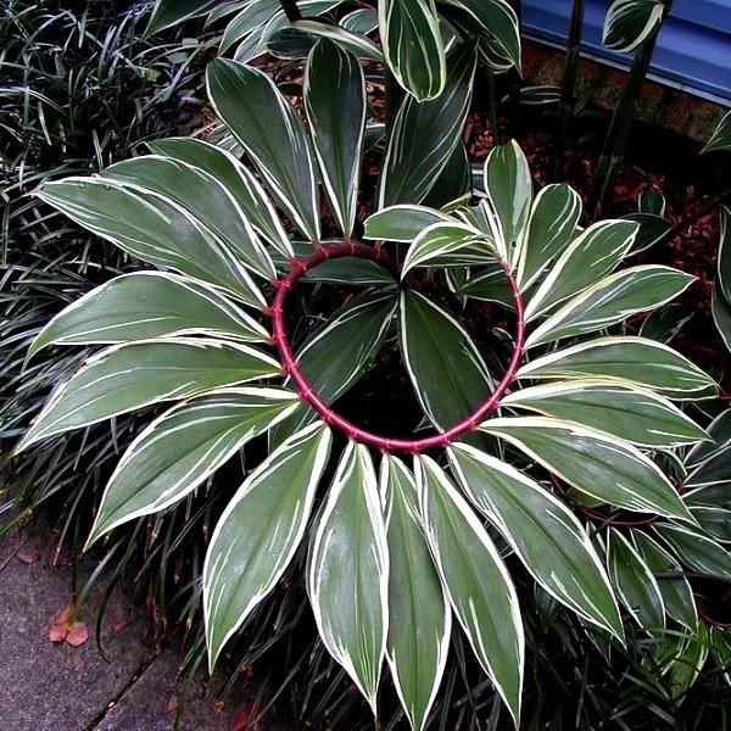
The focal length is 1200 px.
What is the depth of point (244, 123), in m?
1.011
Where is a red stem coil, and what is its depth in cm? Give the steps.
Position in the image: (335, 416)
Edges: (274, 303), (491, 411)
Size in the image = sqrt((491 - 274)**2 + (411 - 303)**2) = 242 px
Real size ~ 17.7 cm
Distance from the camera = focal length * real size / size in the image = 1200 * 17.7 / 242 = 87.8 cm
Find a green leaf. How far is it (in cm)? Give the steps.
Position in the image: (351, 572)
Edges: (349, 442), (373, 710)
Size in the image = sqrt((373 - 349)**2 + (710 - 442)**2) = 269 px
Real size ~ 18.6 cm
Distance from the camera = focal length * real size / size in the image = 1200 * 18.6 / 269 = 83.0 cm
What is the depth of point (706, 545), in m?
1.100
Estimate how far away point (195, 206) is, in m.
0.959
